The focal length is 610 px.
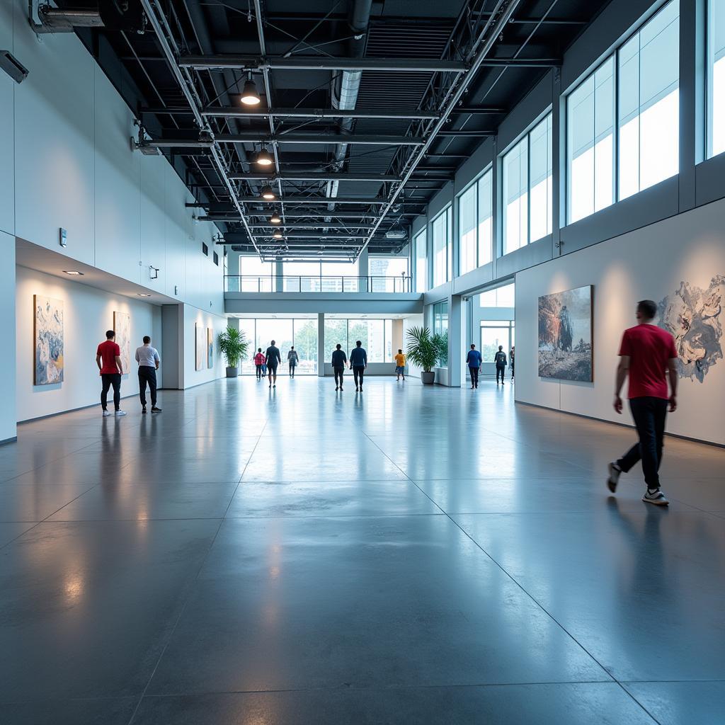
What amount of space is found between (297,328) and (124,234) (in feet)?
76.9

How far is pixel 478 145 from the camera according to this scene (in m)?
18.7

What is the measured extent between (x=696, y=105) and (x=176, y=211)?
14.7 meters

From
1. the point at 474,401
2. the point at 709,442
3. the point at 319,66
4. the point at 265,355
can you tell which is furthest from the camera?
the point at 265,355

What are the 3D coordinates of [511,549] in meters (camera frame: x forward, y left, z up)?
(4.00, -0.97, -1.22)

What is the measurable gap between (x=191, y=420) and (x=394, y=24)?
7.93 meters

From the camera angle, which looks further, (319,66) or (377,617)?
(319,66)

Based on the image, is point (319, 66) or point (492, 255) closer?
point (319, 66)

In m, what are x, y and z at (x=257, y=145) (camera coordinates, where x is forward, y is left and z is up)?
(17.23, 2.96, 6.12)

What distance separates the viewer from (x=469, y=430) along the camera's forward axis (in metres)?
10.2

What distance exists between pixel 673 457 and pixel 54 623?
278 inches

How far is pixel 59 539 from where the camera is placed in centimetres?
423

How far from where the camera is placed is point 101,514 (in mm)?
4879

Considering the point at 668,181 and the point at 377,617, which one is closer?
the point at 377,617

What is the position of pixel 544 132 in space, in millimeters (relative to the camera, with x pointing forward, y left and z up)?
(14141, -4216, 5329)

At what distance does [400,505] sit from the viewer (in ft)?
17.0

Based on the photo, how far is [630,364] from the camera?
18.2ft

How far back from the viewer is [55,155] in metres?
9.71

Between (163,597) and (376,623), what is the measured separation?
115 centimetres

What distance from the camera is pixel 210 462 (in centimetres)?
715

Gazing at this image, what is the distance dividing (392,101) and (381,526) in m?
10.5

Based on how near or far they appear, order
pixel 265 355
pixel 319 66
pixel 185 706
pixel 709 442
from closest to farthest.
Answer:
pixel 185 706, pixel 709 442, pixel 319 66, pixel 265 355

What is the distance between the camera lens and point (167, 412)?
13305 millimetres
